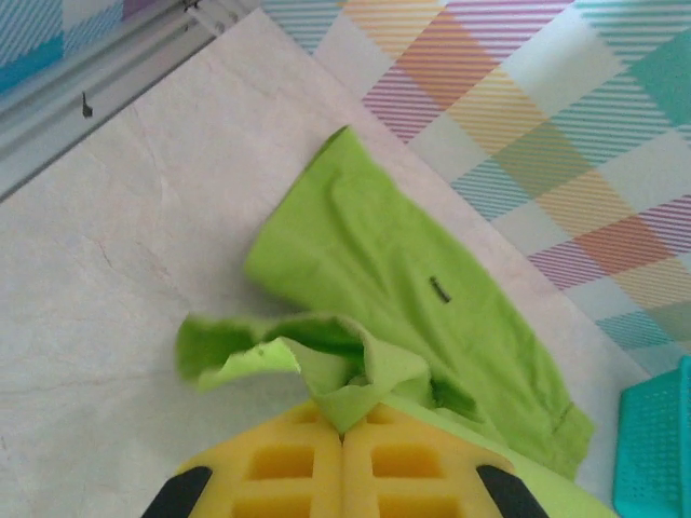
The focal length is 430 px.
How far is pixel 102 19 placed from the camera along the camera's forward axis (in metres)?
0.446

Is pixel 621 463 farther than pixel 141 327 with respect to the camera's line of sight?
Yes

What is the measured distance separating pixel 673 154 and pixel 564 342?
303 mm

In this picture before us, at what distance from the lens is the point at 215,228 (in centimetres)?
41.6

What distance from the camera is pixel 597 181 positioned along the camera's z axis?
1.720ft

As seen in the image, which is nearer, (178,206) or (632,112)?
(178,206)

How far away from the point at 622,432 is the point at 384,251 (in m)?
0.478

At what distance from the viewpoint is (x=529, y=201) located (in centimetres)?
58.7

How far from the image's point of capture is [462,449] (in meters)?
0.067

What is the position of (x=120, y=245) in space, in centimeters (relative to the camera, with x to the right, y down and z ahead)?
(-19.0, -1.3, 36.5)

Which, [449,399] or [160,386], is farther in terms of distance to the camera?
[449,399]

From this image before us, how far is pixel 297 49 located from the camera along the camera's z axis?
55.2cm

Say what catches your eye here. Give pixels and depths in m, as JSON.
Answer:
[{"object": "green fabric", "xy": [410, 281], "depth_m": 0.486}]

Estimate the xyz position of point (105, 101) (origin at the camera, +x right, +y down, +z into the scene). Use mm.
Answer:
(-231, -157, 415)

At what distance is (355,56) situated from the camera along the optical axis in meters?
0.537

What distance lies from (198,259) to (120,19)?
11.86 inches

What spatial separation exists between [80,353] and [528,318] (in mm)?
559

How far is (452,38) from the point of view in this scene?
472 millimetres
